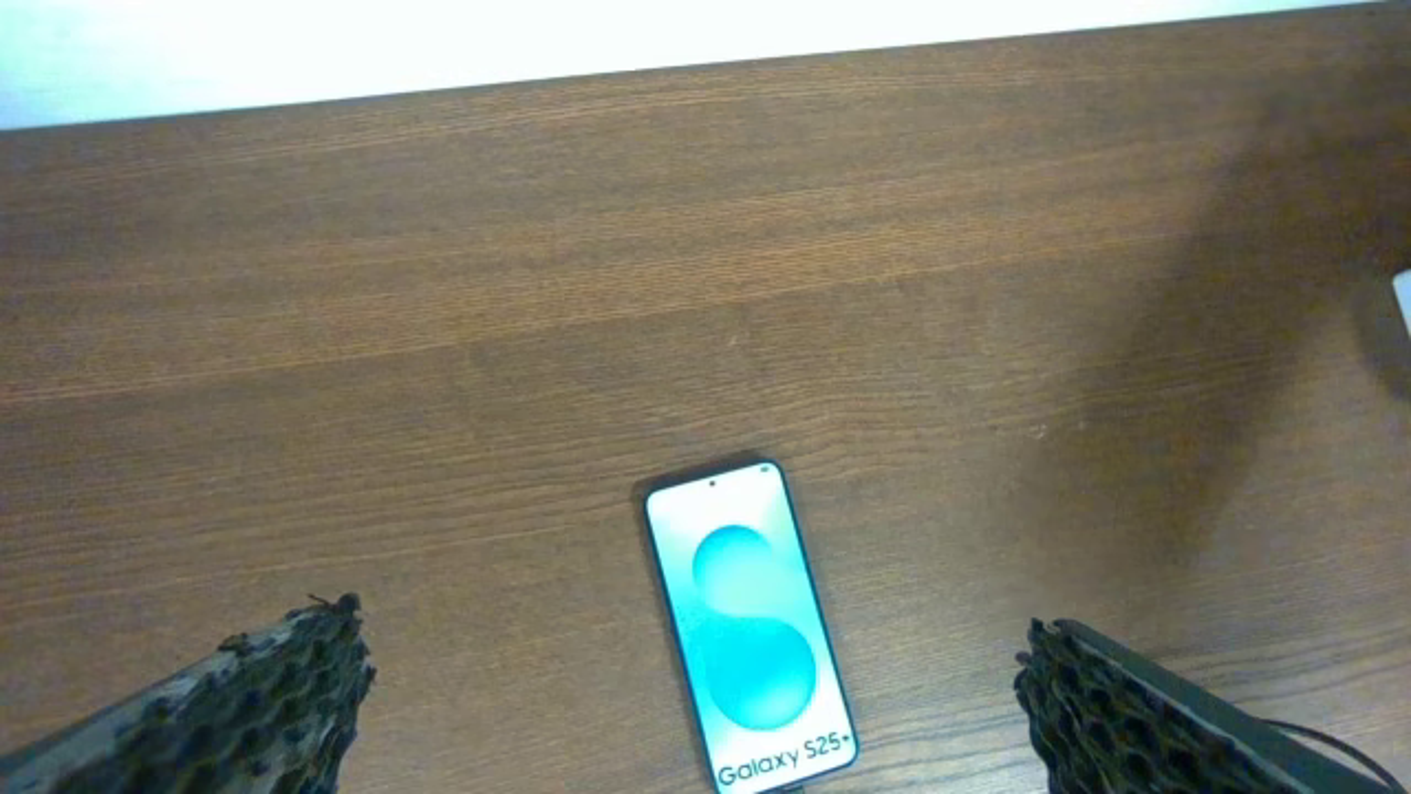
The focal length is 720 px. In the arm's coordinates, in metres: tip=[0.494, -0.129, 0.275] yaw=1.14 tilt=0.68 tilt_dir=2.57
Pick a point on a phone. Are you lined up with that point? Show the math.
Phone: pixel (722, 526)
Where the gripper would land if lowered straight down: (643, 579)
Error right in the picture ~ 0.039 m
Error up in the picture ~ 0.027 m
Picture right, in the arm's axes = (cos(yaw), sin(yaw)) = (cos(1.14), sin(1.14)) = (0.418, 0.909)
Picture up, in the arm's axes = (-sin(yaw), cos(yaw)) = (-0.909, 0.418)
Move = error right * picture right + error up * picture up = 0.039 * (0.418, 0.909) + 0.027 * (-0.909, 0.418) = (-0.008, 0.047) m
Goal = tip + move = (0.494, -0.129) + (-0.008, 0.047) = (0.486, -0.082) m
Distance to move = sqrt((-0.008)**2 + 0.047**2) = 0.048 m
Lined up (within 0.02 m)? 0.048 >= 0.02, so no
